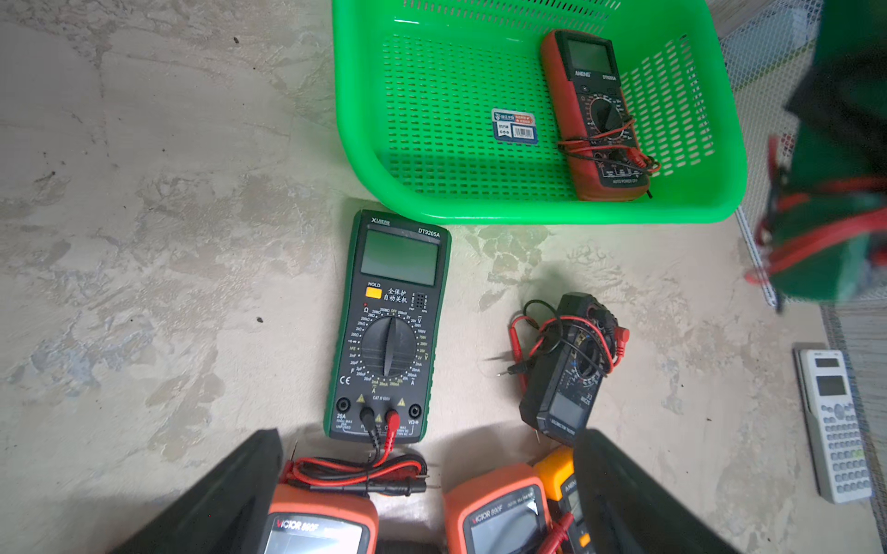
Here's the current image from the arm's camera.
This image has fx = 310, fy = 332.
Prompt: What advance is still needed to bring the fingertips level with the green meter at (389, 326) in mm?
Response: 137

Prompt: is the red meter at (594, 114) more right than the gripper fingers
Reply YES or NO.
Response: YES

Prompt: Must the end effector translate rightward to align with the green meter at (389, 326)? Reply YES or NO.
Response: NO

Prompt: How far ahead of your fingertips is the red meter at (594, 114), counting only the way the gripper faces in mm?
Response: 298

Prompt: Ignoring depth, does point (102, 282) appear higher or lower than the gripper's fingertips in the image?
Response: higher

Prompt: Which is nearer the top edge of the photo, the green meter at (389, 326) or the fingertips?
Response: the green meter at (389, 326)

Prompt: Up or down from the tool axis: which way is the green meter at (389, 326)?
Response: down

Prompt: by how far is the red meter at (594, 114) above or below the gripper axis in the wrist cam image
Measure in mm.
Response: up 78

